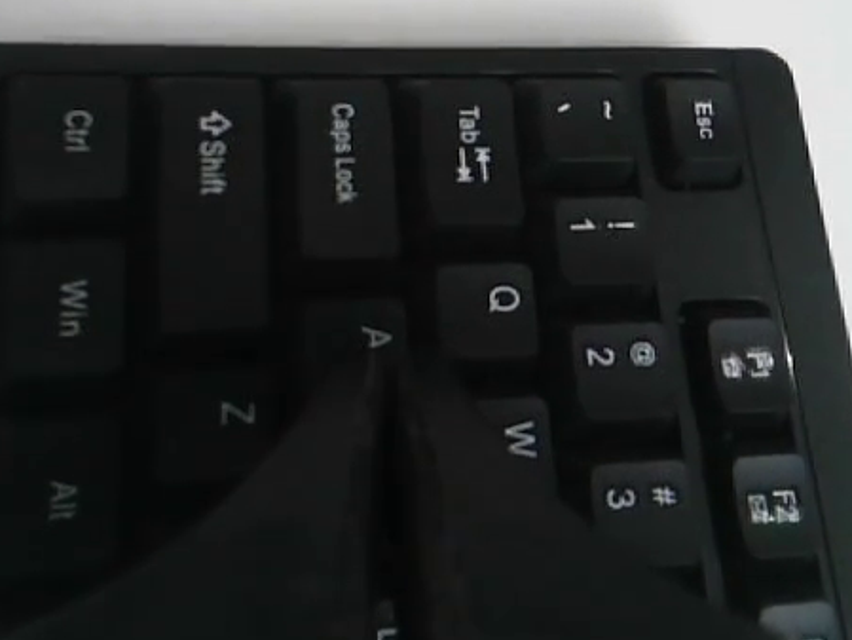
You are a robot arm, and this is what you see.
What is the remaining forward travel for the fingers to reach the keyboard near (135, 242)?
The keyboard near (135, 242) is 0.018 meters ahead.

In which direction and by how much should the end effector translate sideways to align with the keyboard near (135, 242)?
About 0.034 meters to the left, I think.

